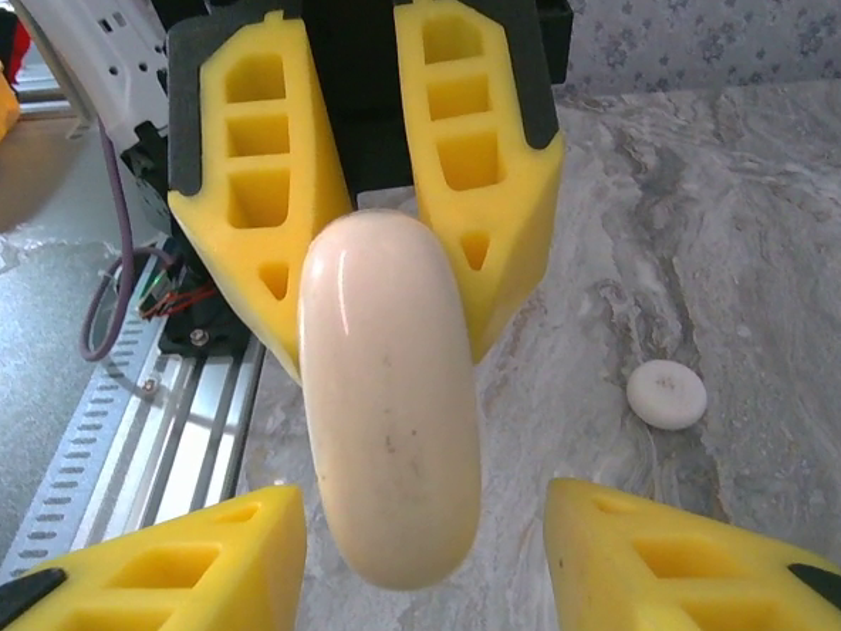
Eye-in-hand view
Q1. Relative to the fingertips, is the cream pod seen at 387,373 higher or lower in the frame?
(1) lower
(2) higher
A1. (2)

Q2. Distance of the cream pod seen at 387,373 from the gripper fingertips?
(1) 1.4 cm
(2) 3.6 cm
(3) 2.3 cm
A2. (2)

